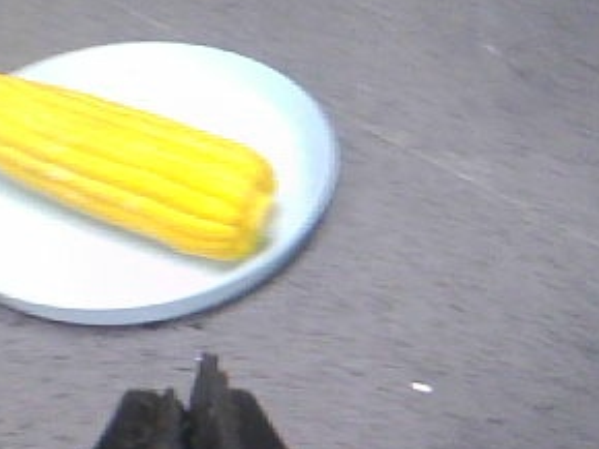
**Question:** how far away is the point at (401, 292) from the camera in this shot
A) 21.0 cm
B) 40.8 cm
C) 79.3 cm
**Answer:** B)

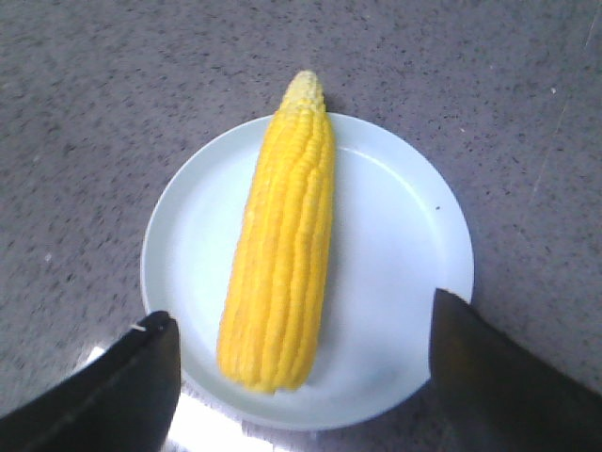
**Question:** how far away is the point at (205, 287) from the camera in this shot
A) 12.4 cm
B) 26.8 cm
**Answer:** B)

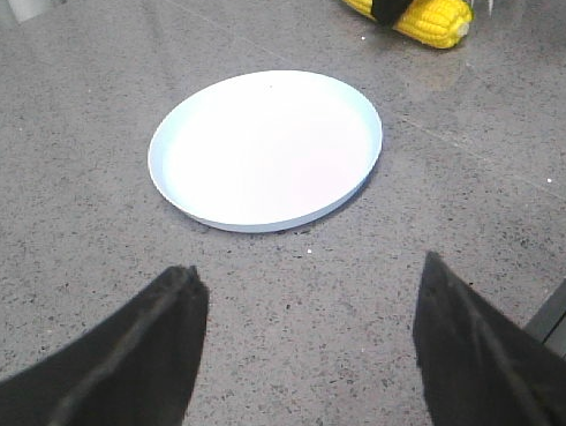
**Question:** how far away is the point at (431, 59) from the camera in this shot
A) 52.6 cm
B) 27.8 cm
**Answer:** A)

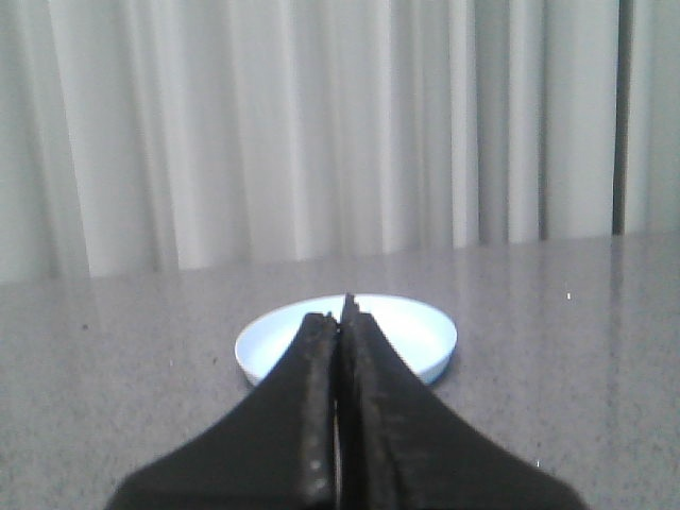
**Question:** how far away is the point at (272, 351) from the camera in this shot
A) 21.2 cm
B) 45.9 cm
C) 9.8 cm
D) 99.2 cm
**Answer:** B)

